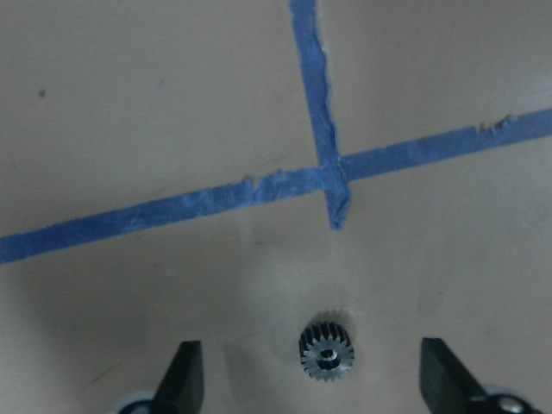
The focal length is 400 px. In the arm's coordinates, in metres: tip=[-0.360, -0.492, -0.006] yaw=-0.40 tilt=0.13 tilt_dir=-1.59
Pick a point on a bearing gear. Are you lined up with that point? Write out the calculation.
Bearing gear: pixel (326, 351)
Where the gripper would land: (309, 352)
Offset right in the image ≈ 0.007 m
Offset up in the image ≈ -0.001 m
Image right, in the arm's axes = (cos(yaw), sin(yaw)) = (cos(-0.40), sin(-0.40)) = (0.921, -0.389)
Image up, in the arm's axes = (-sin(yaw), cos(yaw)) = (0.389, 0.921)
Move = offset right × image right + offset up × image up = 0.007 × (0.921, -0.389) + (-0.001) × (0.389, 0.921) = (0.006, -0.004) m
Target = tip + move = (-0.360, -0.492) + (0.006, -0.004) = (-0.354, -0.496) m
Distance to move = √(0.006² + (-0.004)²) = 0.007 m
Lined up (within 0.02 m)? 0.007 < 0.02, so yes
